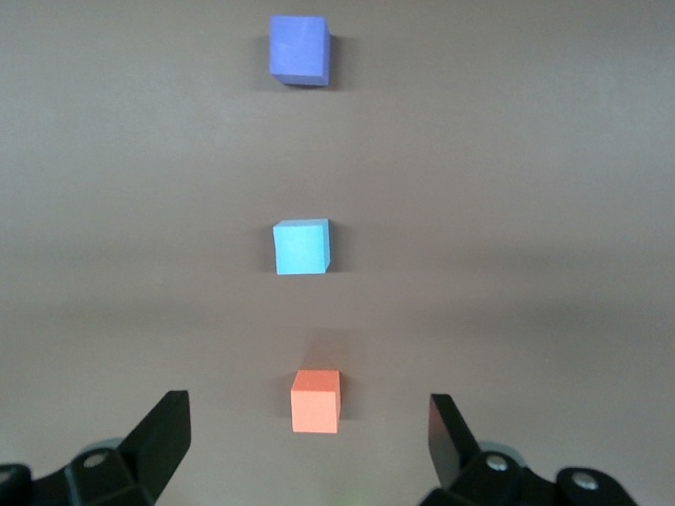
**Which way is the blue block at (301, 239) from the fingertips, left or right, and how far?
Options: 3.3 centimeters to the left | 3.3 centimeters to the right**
3.3 centimeters to the left

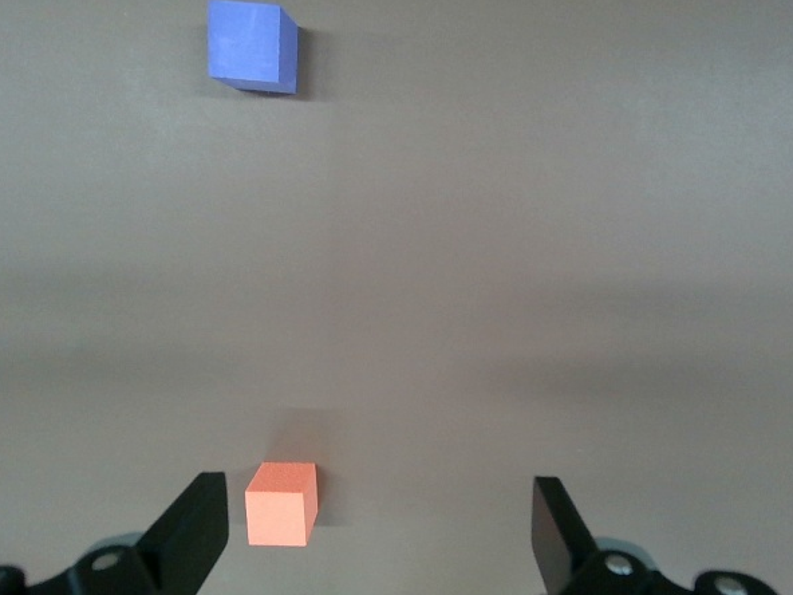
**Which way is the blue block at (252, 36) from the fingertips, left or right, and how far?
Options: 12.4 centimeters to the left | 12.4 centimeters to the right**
12.4 centimeters to the left

